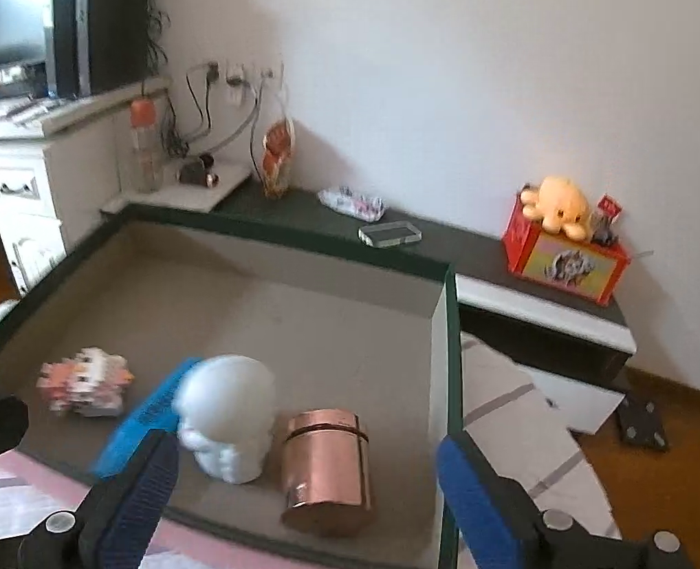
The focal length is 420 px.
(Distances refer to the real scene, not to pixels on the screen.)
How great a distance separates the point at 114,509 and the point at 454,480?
0.267ft

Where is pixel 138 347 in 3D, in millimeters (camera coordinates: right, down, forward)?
(-146, 42, 266)

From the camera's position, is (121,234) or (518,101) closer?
(121,234)

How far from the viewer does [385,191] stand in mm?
1237

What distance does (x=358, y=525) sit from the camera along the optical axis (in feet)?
0.59

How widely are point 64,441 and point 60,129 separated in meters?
0.90

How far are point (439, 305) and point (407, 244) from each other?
77.7cm

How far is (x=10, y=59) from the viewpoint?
3.137 ft

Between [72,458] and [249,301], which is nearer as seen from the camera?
[72,458]

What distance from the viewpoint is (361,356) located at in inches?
11.75

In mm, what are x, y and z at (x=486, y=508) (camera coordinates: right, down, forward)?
(31, 47, 79)

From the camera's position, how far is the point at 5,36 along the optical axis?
0.91m

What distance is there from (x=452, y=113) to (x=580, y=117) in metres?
0.37

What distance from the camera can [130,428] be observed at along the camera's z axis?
0.20m

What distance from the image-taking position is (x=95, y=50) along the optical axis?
0.81 meters

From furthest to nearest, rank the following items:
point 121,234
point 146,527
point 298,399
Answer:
point 121,234
point 298,399
point 146,527

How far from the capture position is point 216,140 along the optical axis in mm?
1215

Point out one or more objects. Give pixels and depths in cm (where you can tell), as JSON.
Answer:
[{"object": "blue bar", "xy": [139, 428]}, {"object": "copper cylinder", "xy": [328, 479], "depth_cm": 17.2}, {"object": "shallow dark-rimmed box", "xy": [452, 407], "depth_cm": 21.5}, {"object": "white figurine", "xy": [230, 415], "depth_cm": 17.6}]
